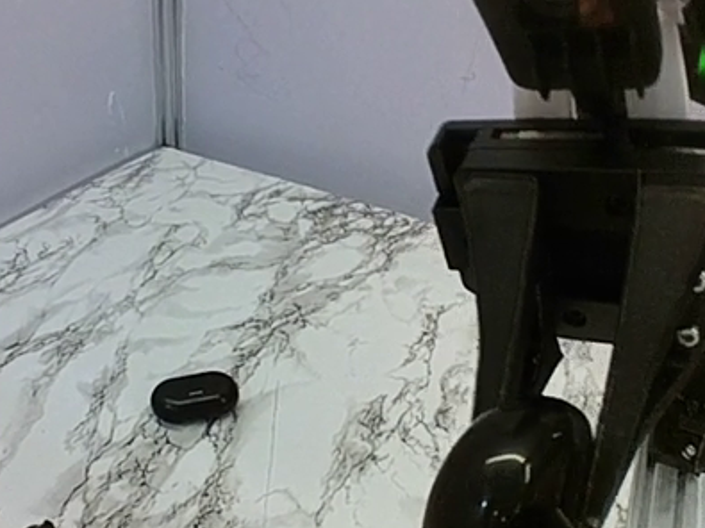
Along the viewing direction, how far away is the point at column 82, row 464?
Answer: 15.1 in
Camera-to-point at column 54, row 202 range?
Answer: 27.4 in
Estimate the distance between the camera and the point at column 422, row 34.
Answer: 27.0 in
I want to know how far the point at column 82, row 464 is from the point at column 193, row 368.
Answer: 5.1 in
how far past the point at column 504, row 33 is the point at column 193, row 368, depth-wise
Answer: 14.4 in
